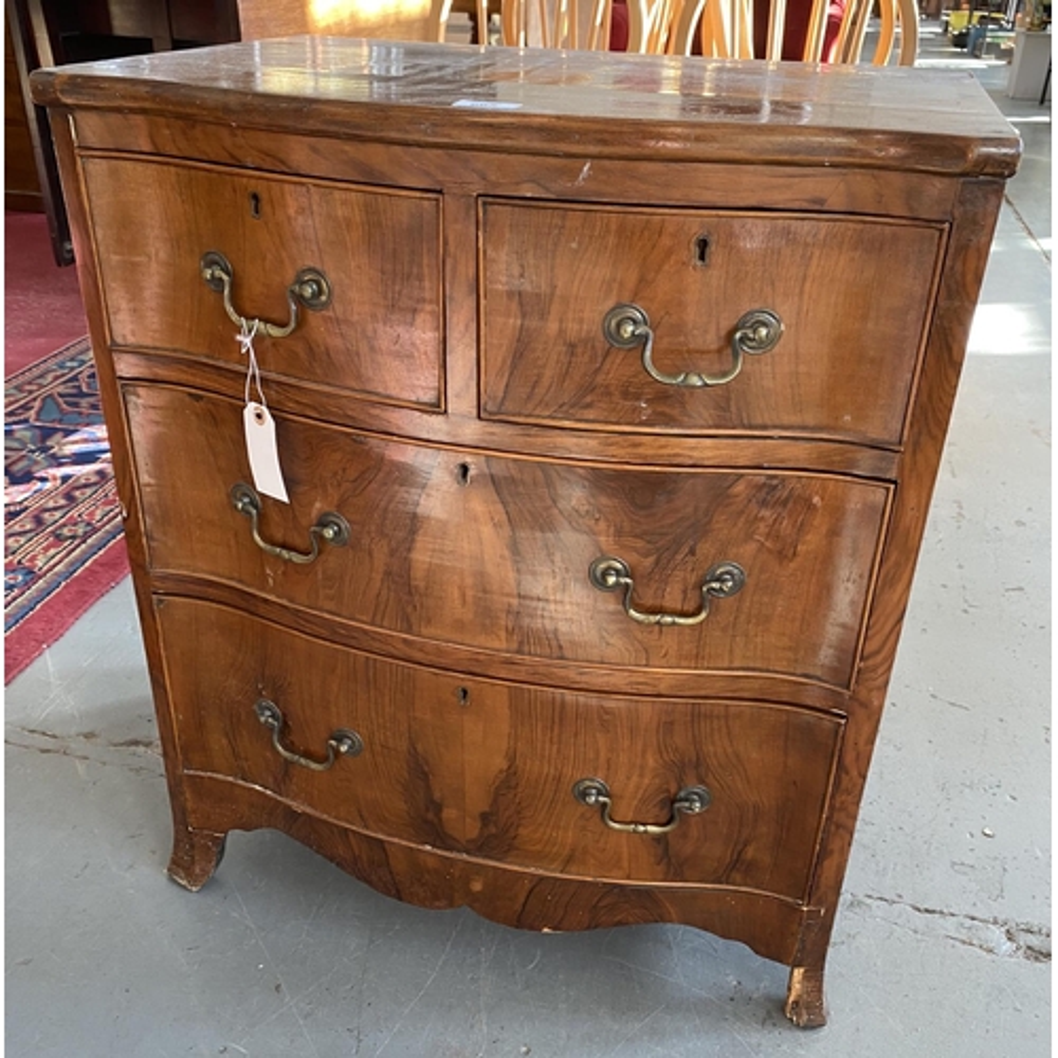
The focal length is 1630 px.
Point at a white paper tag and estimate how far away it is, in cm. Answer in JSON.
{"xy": [263, 451], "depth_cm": 116.3}
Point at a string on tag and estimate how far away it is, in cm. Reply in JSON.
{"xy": [252, 360], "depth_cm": 113.5}
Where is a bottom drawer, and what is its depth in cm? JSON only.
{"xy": [500, 758], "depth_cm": 123.3}
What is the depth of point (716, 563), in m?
1.125
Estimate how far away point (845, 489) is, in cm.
108.8
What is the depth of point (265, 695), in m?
1.295
